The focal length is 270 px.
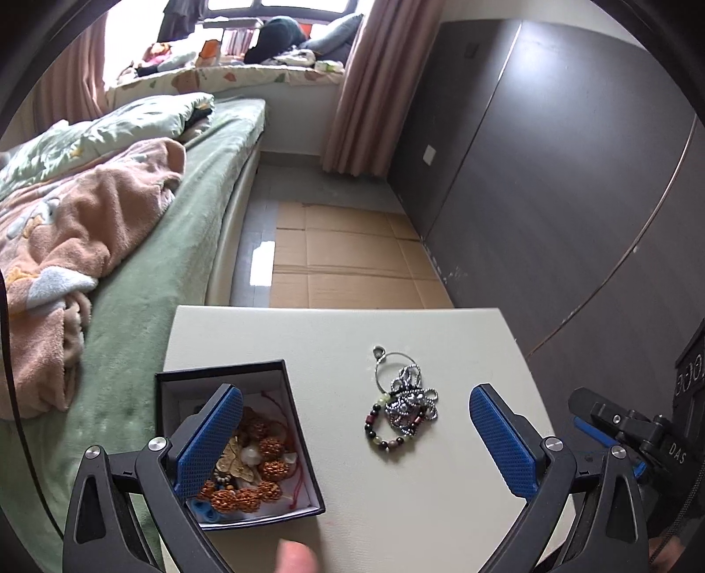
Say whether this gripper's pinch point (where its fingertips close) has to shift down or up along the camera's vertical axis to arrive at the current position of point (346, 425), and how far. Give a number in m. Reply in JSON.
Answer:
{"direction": "down", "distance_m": 0.071}

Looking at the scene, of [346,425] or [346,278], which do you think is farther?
[346,278]

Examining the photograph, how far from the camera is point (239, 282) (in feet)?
2.781

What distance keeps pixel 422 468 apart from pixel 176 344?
265 millimetres

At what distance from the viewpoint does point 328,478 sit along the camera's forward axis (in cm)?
19.2

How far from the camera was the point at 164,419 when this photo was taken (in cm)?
14.4

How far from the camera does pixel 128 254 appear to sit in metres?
0.269

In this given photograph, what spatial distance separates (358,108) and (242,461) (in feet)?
4.911

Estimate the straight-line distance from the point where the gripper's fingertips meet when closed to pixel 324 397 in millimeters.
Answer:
122

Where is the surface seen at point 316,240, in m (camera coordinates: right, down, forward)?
(-0.157, -0.269, 1.076)

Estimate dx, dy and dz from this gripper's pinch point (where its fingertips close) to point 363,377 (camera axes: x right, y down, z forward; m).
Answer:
(0.009, 0.036, 0.130)

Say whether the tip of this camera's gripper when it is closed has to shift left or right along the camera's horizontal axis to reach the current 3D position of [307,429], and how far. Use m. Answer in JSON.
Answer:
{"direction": "left", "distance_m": 0.040}

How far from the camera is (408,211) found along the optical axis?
53.80 inches

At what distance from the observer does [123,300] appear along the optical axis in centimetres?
23.2

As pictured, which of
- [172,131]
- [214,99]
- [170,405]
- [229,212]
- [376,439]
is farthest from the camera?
[214,99]

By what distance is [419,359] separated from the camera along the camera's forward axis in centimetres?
29.0

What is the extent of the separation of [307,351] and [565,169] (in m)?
0.766

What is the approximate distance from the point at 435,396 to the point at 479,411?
180 mm

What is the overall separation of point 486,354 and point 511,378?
4.8cm

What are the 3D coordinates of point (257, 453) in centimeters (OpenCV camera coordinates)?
(-7.1, 10.7, 16.7)

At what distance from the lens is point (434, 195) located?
1.128m

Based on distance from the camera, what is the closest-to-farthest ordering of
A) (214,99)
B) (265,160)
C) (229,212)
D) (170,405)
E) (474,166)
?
1. (170,405)
2. (229,212)
3. (474,166)
4. (214,99)
5. (265,160)

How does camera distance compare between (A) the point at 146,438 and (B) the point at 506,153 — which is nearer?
(A) the point at 146,438

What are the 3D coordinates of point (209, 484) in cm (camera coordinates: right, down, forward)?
(-10.1, 12.4, 13.8)

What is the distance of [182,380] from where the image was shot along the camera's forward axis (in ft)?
0.539

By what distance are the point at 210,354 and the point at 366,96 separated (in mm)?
1436

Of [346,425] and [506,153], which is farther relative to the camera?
[506,153]
